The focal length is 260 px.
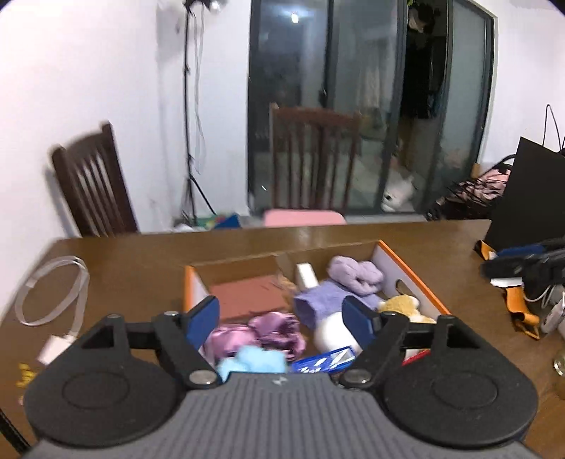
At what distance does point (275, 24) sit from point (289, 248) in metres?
1.705

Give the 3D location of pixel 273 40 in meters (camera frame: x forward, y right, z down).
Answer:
(1.449, -0.051, -1.350)

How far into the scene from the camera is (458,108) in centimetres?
178.8

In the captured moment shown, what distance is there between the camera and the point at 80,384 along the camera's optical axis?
0.145 feet

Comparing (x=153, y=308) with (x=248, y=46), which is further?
(x=248, y=46)

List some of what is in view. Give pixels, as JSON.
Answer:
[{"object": "white cable", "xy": [53, 290]}]

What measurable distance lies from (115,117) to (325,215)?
1.042m

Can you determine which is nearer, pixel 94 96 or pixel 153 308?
pixel 153 308

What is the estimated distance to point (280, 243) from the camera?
1.817 ft

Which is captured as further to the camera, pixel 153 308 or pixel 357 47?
pixel 357 47

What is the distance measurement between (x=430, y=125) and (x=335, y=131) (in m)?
1.579

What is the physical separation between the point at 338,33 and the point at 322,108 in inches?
24.04

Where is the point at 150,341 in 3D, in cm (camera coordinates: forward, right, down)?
(8.8, -5.1, 4.1)

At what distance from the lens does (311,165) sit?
3.934ft

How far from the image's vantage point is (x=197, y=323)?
110 mm

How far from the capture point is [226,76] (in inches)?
56.84

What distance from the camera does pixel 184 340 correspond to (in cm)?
7.9

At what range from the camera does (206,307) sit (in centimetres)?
12.6
